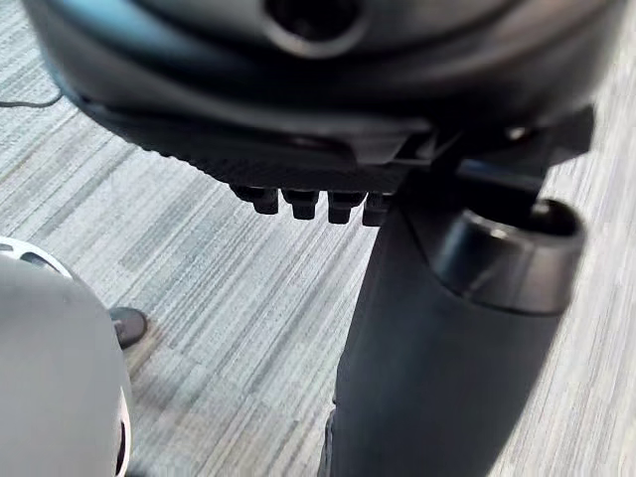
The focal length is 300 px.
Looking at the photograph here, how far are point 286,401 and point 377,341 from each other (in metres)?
0.53

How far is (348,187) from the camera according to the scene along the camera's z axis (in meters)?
0.07

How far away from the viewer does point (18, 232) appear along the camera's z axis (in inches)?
18.63

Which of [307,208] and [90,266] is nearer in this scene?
[307,208]

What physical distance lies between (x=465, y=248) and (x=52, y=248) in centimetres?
64.6

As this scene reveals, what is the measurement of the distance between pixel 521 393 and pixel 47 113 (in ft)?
2.49

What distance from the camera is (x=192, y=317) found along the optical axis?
507 mm

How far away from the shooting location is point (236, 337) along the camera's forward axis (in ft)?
1.70

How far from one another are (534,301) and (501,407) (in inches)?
0.99

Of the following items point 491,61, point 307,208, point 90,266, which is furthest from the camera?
point 90,266

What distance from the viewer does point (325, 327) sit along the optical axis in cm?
56.9

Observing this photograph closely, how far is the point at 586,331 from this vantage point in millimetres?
832

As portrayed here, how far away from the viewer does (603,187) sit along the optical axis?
37.50 inches

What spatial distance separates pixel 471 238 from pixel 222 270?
1.750 feet

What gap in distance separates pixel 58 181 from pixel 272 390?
20.31 inches

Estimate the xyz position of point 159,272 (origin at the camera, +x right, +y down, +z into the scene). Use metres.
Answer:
(-0.295, 0.033, 0.510)

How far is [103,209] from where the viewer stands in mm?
511

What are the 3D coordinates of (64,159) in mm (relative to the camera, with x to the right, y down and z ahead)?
(-464, -164, 511)

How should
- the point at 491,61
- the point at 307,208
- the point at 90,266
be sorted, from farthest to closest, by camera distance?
the point at 90,266, the point at 307,208, the point at 491,61

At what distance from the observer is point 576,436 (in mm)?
765

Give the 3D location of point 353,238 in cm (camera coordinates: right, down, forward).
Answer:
(4.6, -3.3, 61.6)

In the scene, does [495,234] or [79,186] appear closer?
[495,234]
